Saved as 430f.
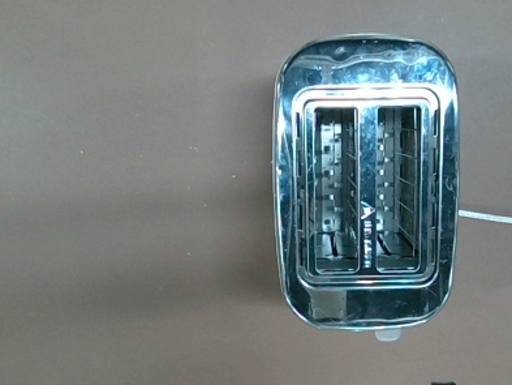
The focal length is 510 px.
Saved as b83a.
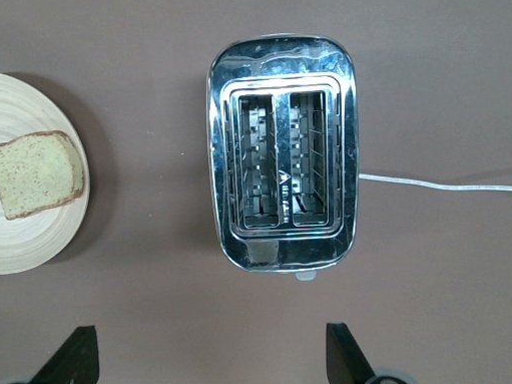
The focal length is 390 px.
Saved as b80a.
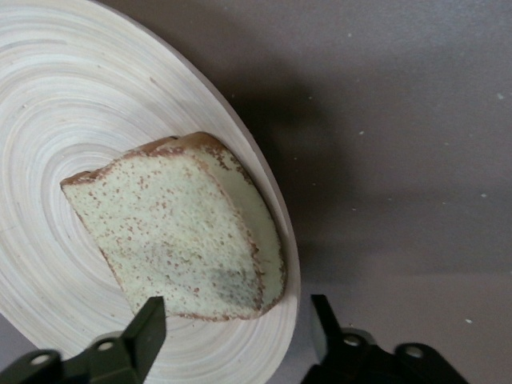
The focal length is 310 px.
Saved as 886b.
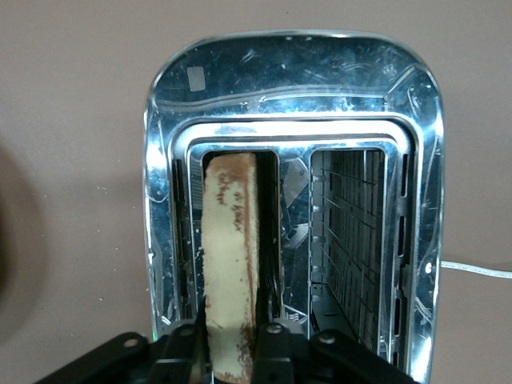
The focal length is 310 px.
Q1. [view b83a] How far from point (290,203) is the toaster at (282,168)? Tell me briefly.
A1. 3.9 centimetres or so.

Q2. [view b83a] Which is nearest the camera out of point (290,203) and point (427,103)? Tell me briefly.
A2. Point (290,203), by the look of it.

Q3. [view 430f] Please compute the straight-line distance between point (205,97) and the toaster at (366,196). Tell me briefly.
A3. Roughly 26.5 centimetres.

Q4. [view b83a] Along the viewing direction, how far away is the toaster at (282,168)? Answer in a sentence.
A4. I'd say 40.7 centimetres.

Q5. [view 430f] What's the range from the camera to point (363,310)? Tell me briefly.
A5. About 42.5 centimetres.

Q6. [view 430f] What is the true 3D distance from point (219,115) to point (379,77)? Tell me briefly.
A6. Roughly 24.7 centimetres.

